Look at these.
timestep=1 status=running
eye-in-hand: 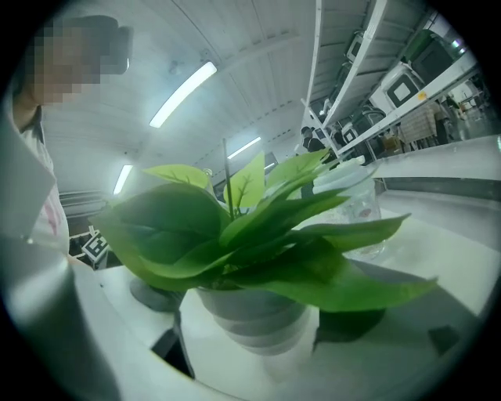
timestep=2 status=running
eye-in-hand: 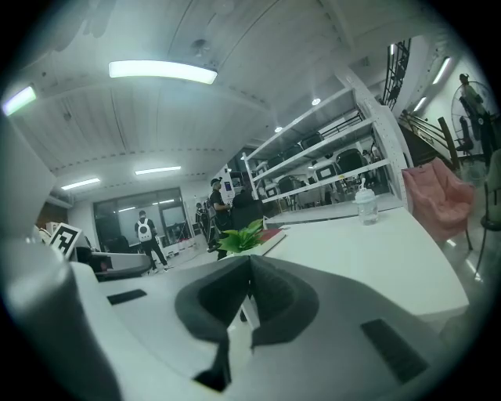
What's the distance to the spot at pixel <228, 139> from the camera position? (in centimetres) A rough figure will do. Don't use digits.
Three hundred one centimetres.
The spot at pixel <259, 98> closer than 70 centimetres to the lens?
No.
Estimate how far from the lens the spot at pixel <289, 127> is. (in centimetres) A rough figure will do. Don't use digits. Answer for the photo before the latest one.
Four hundred four centimetres.
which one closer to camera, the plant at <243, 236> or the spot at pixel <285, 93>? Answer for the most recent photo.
The plant at <243, 236>.
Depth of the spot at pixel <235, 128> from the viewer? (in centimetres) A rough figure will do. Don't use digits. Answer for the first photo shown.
Two hundred eighty-eight centimetres.
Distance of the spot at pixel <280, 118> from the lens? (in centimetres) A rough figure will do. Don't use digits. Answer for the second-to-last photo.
Three hundred twenty-two centimetres.
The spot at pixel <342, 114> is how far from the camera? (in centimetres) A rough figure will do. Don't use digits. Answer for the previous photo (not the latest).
One hundred six centimetres.
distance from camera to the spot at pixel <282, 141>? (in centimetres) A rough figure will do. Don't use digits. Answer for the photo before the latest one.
Four hundred sixty-one centimetres.
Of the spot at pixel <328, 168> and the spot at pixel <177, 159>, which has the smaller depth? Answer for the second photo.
The spot at pixel <328, 168>.
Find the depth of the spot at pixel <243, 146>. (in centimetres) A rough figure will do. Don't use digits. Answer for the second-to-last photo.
Three hundred thirty-four centimetres.
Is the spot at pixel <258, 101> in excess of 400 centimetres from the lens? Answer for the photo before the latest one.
No.
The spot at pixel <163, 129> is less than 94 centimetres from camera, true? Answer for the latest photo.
No.
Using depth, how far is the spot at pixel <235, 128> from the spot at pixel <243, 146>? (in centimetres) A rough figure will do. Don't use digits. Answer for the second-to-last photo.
Sixty-one centimetres.
